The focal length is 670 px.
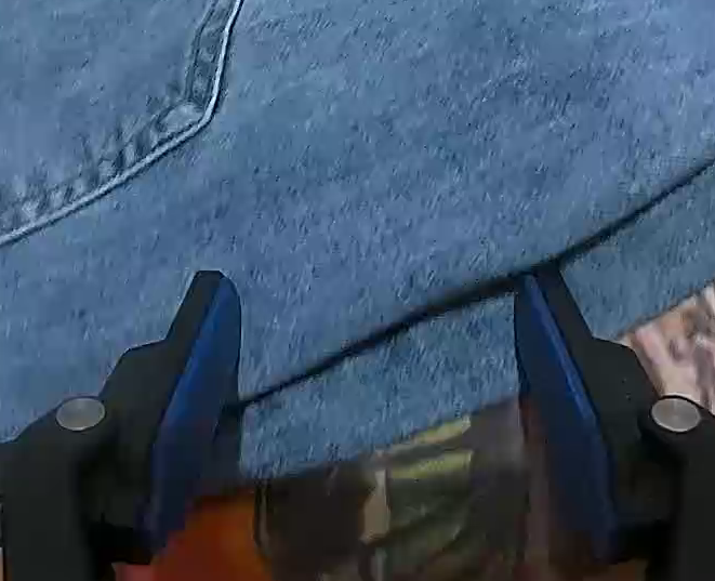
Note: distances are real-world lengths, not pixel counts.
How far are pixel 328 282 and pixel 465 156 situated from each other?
3.6 centimetres

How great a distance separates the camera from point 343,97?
13.8 centimetres

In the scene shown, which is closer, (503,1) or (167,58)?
(503,1)

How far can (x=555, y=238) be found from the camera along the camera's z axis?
114 mm

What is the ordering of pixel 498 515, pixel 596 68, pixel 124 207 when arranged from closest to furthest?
1. pixel 498 515
2. pixel 596 68
3. pixel 124 207

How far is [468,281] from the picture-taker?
116mm

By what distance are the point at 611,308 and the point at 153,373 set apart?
0.076 metres

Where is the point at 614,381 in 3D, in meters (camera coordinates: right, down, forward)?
(0.035, 0.014, 0.087)

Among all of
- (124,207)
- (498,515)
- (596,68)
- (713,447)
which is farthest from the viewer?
(124,207)

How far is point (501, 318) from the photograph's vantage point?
0.382ft

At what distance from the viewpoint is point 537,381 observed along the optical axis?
10.3 cm

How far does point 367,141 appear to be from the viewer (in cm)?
13.3

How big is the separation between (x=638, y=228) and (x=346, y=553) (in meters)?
0.077

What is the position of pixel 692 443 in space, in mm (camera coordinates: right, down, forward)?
(40, 21, 73)

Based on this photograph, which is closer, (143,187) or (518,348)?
(518,348)

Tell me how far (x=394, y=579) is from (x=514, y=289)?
0.179 ft

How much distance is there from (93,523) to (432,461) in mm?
58

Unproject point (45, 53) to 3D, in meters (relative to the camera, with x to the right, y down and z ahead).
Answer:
(-0.091, -0.064, 0.169)

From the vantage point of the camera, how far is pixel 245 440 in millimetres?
120

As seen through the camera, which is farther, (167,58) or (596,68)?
(167,58)

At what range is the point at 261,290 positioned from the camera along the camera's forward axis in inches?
5.03

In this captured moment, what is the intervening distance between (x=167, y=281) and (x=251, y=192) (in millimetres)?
26

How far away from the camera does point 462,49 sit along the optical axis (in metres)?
0.134
